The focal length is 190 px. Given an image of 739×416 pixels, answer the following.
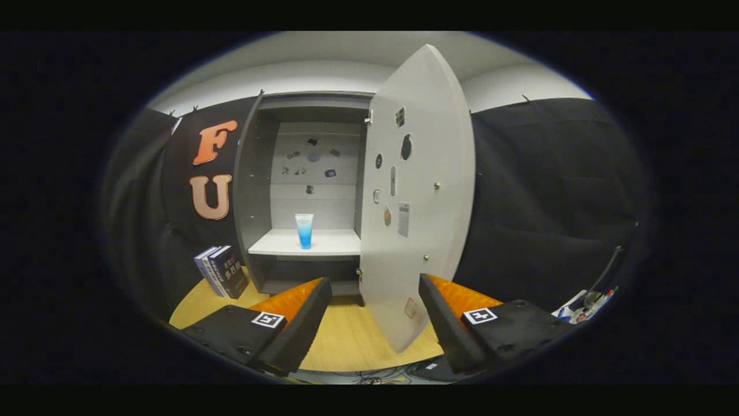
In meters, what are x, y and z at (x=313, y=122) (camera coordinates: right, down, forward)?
(-0.265, -0.463, 0.702)

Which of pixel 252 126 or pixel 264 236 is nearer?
pixel 252 126

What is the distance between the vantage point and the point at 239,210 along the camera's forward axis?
425 millimetres

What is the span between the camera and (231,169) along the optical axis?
0.658 meters

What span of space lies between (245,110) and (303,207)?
0.679m

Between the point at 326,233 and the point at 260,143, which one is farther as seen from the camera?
the point at 326,233

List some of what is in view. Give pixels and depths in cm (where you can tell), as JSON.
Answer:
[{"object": "tube", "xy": [303, 229], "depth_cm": 52.2}, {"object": "door", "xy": [419, 190]}]

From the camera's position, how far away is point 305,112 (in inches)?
21.78

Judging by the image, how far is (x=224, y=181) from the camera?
64.7cm

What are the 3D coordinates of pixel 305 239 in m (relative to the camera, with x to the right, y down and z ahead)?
(-0.203, 0.082, 0.535)

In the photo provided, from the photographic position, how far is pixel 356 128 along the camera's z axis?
76.1 centimetres

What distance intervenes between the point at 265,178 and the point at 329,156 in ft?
0.943

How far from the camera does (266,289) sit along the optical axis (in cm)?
59.7

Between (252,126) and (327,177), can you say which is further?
(327,177)

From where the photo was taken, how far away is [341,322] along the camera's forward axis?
1.861 feet

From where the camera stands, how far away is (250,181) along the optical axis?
495 mm

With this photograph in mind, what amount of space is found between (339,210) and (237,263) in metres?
0.541

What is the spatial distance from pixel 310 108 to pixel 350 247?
1.813ft
